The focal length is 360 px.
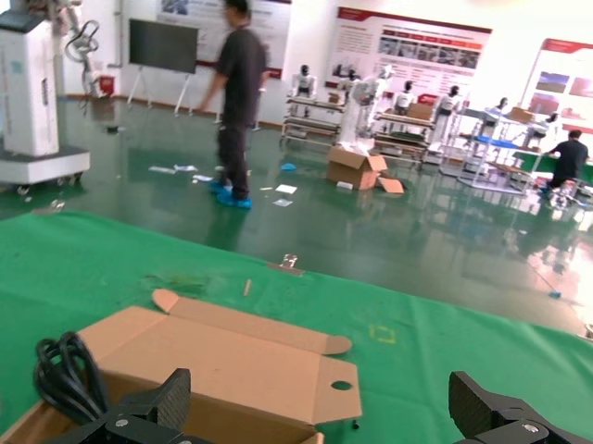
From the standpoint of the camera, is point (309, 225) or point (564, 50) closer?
point (309, 225)

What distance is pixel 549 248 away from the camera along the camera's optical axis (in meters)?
3.593

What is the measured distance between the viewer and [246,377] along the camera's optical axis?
397 mm

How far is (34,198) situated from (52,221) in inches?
83.86

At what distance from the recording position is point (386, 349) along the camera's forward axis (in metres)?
0.537

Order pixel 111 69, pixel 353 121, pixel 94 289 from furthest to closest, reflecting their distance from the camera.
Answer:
pixel 111 69 → pixel 353 121 → pixel 94 289

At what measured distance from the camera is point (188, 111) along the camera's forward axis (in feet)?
21.904

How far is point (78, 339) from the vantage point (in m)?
0.344

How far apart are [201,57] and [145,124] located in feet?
5.792

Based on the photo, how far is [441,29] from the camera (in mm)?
5660

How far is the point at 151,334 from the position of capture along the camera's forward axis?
1.488 ft

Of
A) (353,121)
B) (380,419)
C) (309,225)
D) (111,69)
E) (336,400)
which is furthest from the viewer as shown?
(111,69)

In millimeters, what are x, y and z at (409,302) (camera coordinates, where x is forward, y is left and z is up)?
(675, -206, -145)

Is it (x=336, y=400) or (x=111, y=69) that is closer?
(x=336, y=400)

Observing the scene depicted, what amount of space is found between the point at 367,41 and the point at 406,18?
26.53 inches

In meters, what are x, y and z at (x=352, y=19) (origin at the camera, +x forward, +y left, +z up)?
(5.872, -0.880, 3.337)

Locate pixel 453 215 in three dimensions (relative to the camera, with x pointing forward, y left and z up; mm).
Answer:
(3987, -1707, 92)

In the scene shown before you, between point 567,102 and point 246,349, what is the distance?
6.846 meters

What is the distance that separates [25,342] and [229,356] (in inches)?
9.64

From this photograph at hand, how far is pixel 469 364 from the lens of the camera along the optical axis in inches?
21.07

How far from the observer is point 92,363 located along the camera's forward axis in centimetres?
33.2

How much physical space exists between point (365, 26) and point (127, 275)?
6.371 metres

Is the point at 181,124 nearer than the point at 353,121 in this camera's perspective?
No
